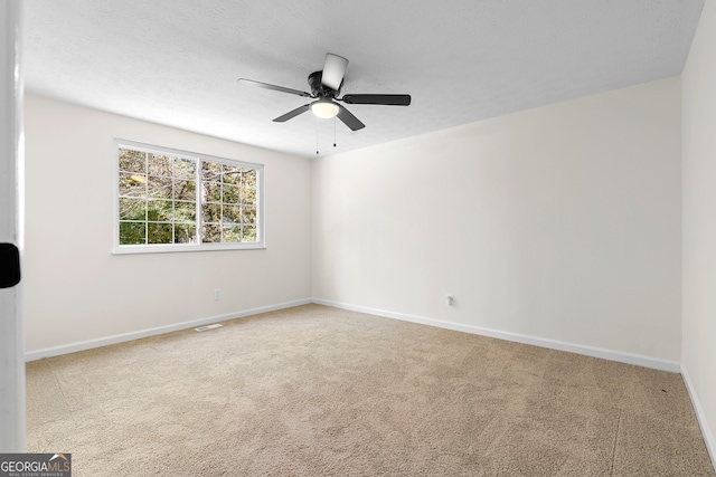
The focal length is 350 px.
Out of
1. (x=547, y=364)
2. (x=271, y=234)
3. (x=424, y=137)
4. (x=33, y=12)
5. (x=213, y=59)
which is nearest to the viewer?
(x=33, y=12)

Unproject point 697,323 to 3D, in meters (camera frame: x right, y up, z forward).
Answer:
(2.15, -0.54, 2.23)

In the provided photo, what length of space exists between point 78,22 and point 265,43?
3.54ft

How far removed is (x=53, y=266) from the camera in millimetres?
3242

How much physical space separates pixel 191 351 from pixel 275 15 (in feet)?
9.65

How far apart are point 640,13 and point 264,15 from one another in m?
2.16

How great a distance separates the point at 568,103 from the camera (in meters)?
3.31

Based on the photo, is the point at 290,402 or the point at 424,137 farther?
the point at 424,137

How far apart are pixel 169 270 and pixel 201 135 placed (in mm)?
1687

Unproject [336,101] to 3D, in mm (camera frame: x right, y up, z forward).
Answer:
(-172, 1086, 2781)

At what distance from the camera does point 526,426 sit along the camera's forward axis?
2.07 meters

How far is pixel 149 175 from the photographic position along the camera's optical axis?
4.01 meters

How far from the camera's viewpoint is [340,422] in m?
2.12

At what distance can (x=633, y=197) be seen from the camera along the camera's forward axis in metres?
2.98

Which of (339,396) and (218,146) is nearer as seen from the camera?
(339,396)

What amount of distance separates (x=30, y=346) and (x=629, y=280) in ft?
17.3

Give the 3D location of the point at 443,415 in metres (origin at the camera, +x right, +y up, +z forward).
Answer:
(0.53, -1.10, 2.20)

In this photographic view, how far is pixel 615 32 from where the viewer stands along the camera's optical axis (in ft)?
7.22

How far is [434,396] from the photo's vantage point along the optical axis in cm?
245

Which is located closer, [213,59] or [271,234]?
[213,59]

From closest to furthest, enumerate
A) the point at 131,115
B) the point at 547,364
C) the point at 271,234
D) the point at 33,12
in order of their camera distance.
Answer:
1. the point at 33,12
2. the point at 547,364
3. the point at 131,115
4. the point at 271,234

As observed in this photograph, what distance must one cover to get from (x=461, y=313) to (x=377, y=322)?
1.04m

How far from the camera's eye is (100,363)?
120 inches
